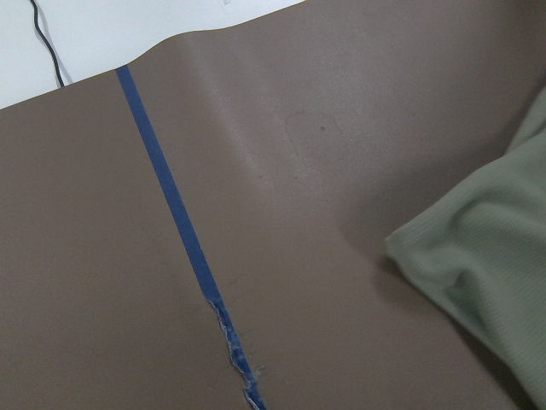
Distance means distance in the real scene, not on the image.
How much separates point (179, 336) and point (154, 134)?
147 mm

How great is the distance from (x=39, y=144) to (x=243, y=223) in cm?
16.5

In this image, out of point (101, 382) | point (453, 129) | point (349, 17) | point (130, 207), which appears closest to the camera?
point (101, 382)

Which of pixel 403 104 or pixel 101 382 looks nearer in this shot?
pixel 101 382

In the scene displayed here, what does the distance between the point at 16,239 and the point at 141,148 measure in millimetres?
105

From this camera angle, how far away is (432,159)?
0.957 feet

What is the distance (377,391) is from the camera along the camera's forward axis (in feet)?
0.791

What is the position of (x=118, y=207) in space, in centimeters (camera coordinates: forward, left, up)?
(27.9, 10.9, 0.0)

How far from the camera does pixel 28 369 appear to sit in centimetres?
24.5

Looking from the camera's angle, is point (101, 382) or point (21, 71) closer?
point (101, 382)

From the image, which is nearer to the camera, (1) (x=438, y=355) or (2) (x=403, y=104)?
(1) (x=438, y=355)

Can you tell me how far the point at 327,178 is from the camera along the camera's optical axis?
28.6 centimetres

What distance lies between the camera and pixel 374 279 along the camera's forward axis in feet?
0.862

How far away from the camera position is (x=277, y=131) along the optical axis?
0.298 metres

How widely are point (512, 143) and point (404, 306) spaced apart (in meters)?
0.150

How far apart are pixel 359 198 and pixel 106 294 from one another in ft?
0.600

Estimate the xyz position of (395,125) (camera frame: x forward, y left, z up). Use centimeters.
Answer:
(30.1, -9.2, 6.2)

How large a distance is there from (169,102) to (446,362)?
0.869 feet

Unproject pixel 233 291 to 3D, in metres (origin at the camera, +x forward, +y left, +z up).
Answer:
(0.260, 0.026, -0.055)

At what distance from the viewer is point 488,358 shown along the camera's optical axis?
24.7cm

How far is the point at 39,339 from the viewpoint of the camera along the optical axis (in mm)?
250

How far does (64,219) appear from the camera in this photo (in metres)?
0.276

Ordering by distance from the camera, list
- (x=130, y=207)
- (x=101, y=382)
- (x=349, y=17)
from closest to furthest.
(x=101, y=382)
(x=130, y=207)
(x=349, y=17)
